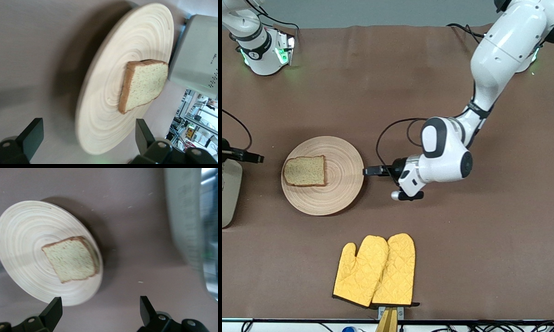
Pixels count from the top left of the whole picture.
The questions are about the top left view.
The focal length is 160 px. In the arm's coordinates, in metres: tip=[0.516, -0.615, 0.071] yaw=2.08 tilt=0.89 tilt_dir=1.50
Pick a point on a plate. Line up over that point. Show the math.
Plate: at (102, 131)
Spot straight below the gripper: (51, 96)
Offset right in the image ≈ 0.071 m
Offset up in the image ≈ -0.114 m
Image right, in the arm's axes = (cos(yaw), sin(yaw)) = (cos(2.08), sin(2.08)) = (-0.487, 0.873)
Image up, in the arm's axes = (-sin(yaw), cos(yaw)) = (-0.873, -0.487)
Move = offset right × image right + offset up × image up = 0.071 × (-0.487, 0.873) + (-0.114) × (-0.873, -0.487) = (0.065, 0.118) m
Target = tip + move = (0.516, -0.615) + (0.065, 0.118) = (0.581, -0.497) m
Length of the move = √(0.065² + 0.118²) = 0.135 m
Lined up to begin with (within 0.02 m)? 0.135 ≥ 0.02, so no
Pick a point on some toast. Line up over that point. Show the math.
Toast: at (144, 84)
Spot straight below the gripper: (51, 96)
Offset right in the image ≈ 0.200 m
Offset up in the image ≈ -0.070 m (measured in the arm's xy plane; from this camera angle, the point appears above the landing spot)
Image right, in the arm's axes = (cos(yaw), sin(yaw)) = (cos(2.08), sin(2.08)) = (-0.487, 0.873)
Image up, in the arm's axes = (-sin(yaw), cos(yaw)) = (-0.873, -0.487)
Move = offset right × image right + offset up × image up = 0.200 × (-0.487, 0.873) + (-0.070) × (-0.873, -0.487) = (-0.036, 0.209) m
Target = tip + move = (0.516, -0.615) + (-0.036, 0.209) = (0.480, -0.406) m
Length of the move = √((-0.036)² + 0.209²) = 0.212 m
Lined up to begin with (within 0.02 m)? 0.212 ≥ 0.02, so no
